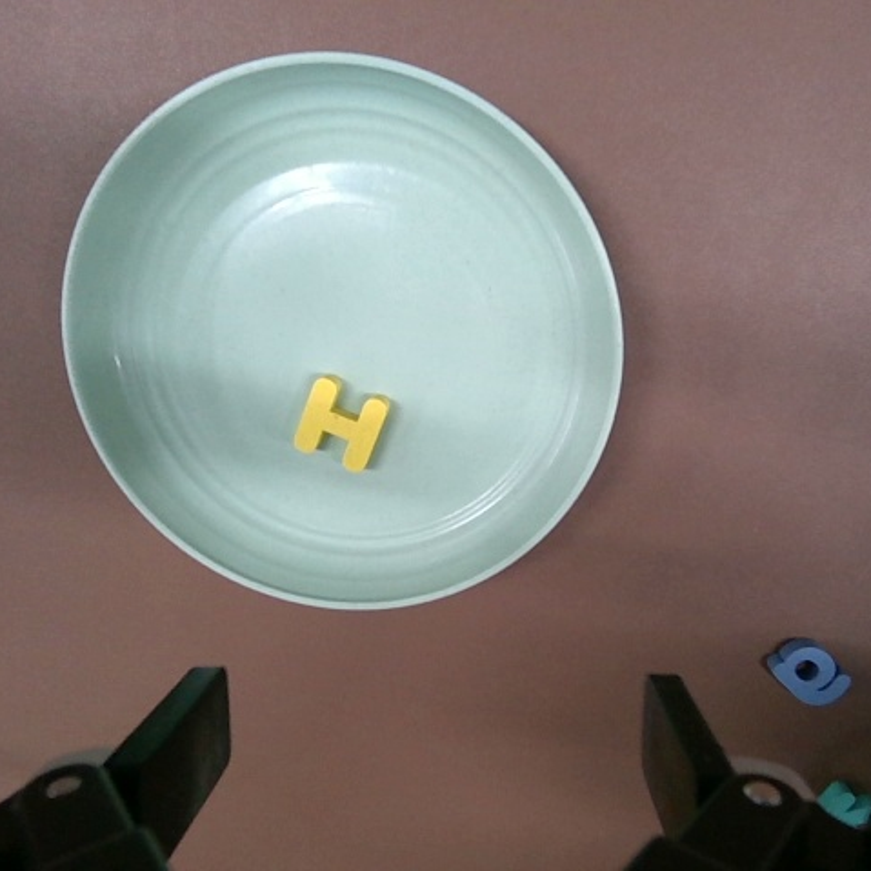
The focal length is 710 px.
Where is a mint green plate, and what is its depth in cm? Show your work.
Location: (168, 180)
Opposite edges: (62, 330), (620, 330)
Apparent size = 620 - 62 = 558 px
Real size ≈ 19.6 cm
Depth = focal length · real size / apparent size = 710 · 19.6 / 558 = 24.9 cm
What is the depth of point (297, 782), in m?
0.341
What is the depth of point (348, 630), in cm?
31.4
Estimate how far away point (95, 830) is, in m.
0.092
